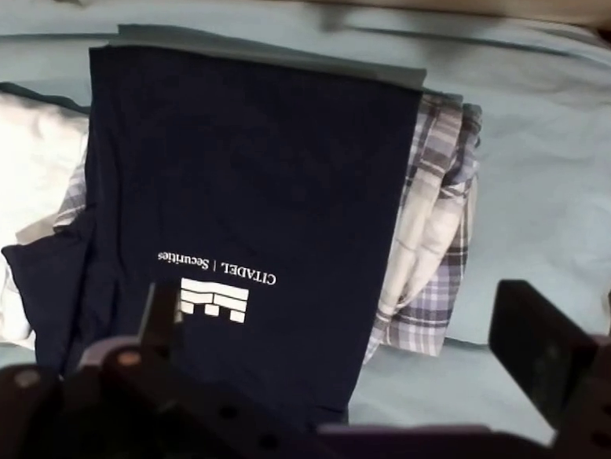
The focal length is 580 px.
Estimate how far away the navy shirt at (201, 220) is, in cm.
38.8
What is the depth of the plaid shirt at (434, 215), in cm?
41.3
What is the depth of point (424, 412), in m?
0.459
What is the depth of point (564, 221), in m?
0.405
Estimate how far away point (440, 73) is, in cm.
37.4
